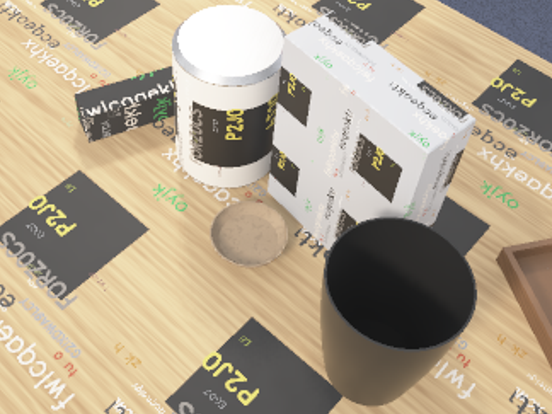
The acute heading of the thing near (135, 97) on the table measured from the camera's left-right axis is 27°.
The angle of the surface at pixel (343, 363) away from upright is 7°.
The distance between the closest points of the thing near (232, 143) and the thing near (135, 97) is 1.1 centimetres.
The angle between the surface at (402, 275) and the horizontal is 83°.
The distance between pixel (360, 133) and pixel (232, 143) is 11.0 centimetres.
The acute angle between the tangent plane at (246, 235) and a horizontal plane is 0°.
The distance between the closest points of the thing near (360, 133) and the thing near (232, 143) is 0.9 centimetres.
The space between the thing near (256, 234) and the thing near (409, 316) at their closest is 5.7 centimetres.
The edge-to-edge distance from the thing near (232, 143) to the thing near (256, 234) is 1.6 centimetres.
